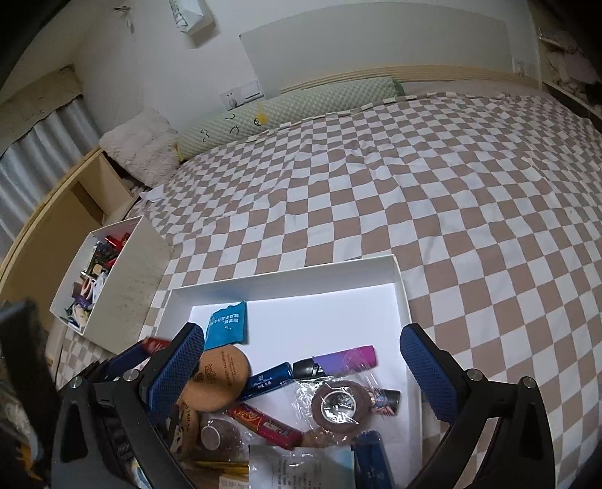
1. Any idea how far the surface at (407, 346) is from the surface at (158, 124)?
[1] 20.4 inches
[2] 43.1 inches
2
2. From where the camera stands, is the surface at (265, 178) or the surface at (326, 340) closer?
[1] the surface at (326, 340)
[2] the surface at (265, 178)
1
3. Guess how far the surface at (407, 346) is from the lens.
[1] 3.9 inches
[2] 7.9 inches
1
4. Say the depth of the surface at (381, 386).
[1] 7.5 inches
[2] 5.2 inches
1
5. Depth of the surface at (306, 403) from the viewer?
[1] 7.8 inches
[2] 1.9 inches
[3] 3.0 inches
[4] 4.9 inches
1
6. distance camera the surface at (327, 193)
[1] 15.4 inches
[2] 27.2 inches
1
7. Distance between the surface at (265, 178) and the surface at (326, 340) please
[1] 15.7 inches
[2] 7.4 inches
1
